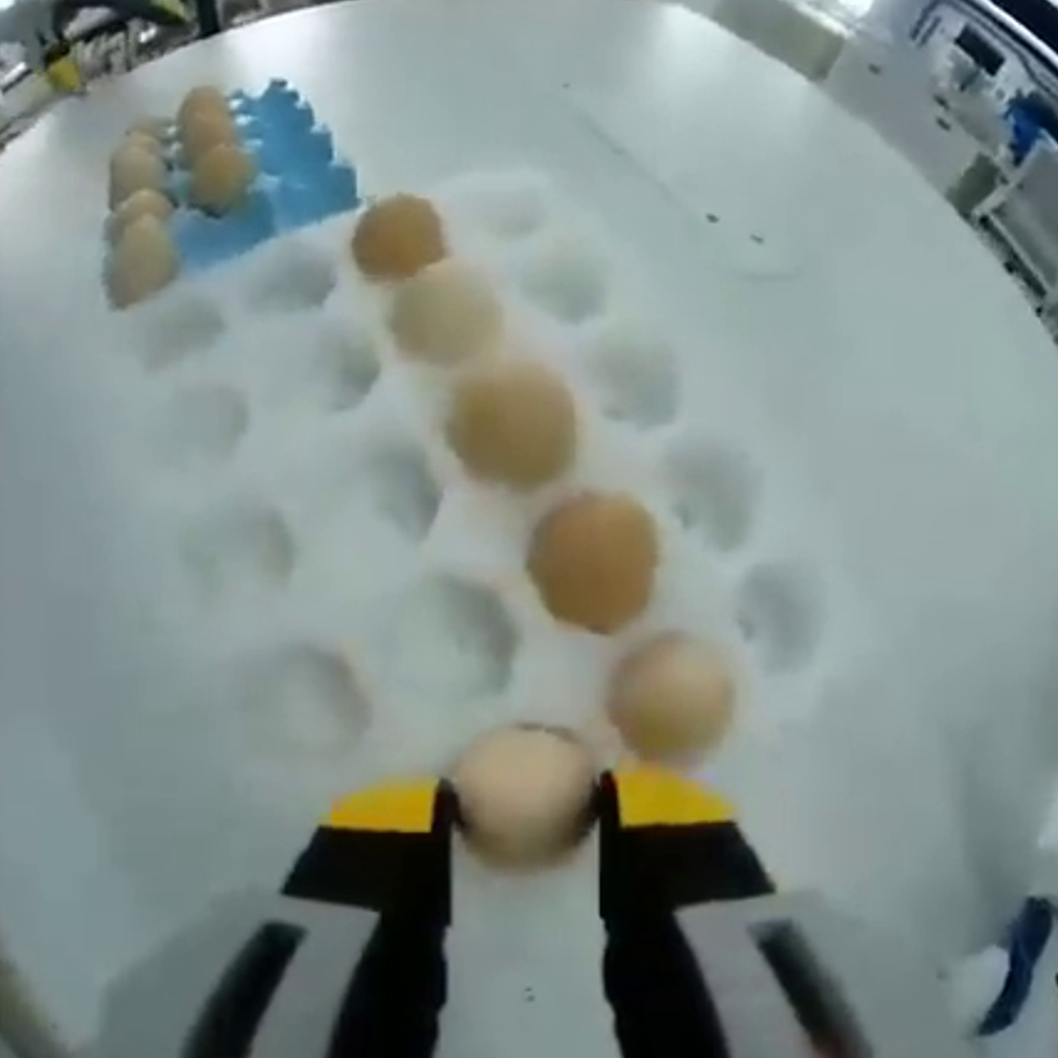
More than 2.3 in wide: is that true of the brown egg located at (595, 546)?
No
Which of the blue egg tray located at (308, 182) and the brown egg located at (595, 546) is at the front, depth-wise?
It looks like the brown egg is nearer.
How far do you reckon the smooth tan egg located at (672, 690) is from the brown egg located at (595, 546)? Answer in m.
It comes to 0.047 m.
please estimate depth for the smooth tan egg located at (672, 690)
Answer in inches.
About 5.5 in from the camera.
